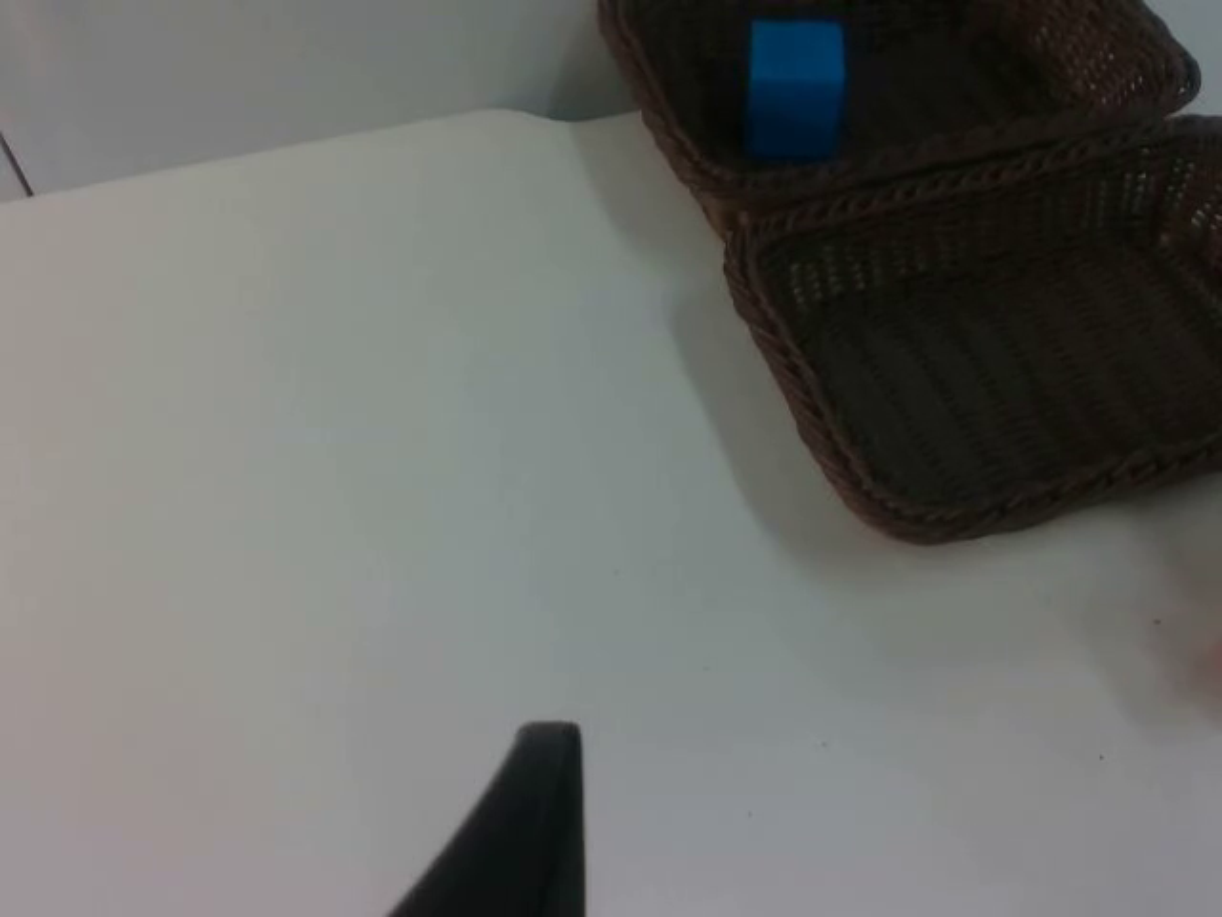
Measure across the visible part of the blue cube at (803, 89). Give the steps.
Actual size ≈ 4.9 cm
Edges: (748, 87), (843, 91)
Size in pixels = √((843 - 748)² + (91 - 87)²) = 95 px
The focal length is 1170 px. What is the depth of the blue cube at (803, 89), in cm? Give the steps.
Distance from the camera = focal length × actual size / size in pixels = 1170 × 4.9 / 95 = 60.3 cm
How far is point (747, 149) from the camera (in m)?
0.652
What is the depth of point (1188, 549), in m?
0.531
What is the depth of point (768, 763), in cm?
47.3
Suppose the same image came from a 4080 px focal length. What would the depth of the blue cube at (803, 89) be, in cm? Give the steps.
Distance from the camera = focal length × actual size / size in pixels = 4080 × 4.9 / 95 = 210.4 cm
